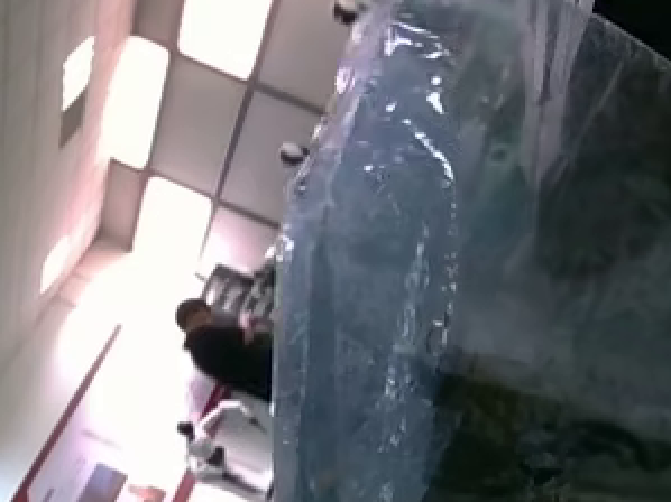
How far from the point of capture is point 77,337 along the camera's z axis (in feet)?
29.563

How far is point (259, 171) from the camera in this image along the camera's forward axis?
9158 mm

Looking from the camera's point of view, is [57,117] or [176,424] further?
[176,424]

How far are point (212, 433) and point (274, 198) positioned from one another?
8.360 feet

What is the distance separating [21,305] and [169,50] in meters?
2.968

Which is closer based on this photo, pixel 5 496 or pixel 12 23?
pixel 12 23

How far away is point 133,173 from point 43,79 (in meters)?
2.345

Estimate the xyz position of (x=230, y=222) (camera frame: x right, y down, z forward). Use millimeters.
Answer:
(-1144, -300, 9469)

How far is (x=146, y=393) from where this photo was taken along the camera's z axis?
878.0 centimetres

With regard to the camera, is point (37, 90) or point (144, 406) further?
point (144, 406)

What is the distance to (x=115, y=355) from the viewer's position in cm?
897.2

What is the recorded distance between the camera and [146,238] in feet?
32.017

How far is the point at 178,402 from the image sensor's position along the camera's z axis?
8.793 metres

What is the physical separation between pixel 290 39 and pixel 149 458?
4274 mm

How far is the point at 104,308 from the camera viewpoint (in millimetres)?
9240

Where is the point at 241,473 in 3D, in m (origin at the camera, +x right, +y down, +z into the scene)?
(-0.882, 2.080, 8.127)

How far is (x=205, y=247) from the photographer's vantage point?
9674 millimetres

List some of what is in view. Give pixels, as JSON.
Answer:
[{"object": "packaging", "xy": [553, 299]}]
